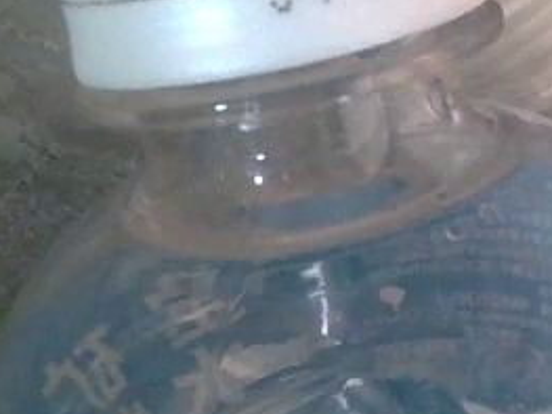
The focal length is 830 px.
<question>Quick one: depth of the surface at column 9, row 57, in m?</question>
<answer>About 0.126 metres</answer>
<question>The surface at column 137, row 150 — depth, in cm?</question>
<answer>About 13.5 centimetres</answer>
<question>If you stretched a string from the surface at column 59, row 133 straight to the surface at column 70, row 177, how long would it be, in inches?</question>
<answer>About 0.3 inches</answer>
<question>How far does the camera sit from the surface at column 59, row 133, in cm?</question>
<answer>About 13.1 centimetres</answer>
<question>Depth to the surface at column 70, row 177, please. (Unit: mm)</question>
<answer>About 133 millimetres</answer>
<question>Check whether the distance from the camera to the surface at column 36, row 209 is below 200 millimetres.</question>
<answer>Yes</answer>
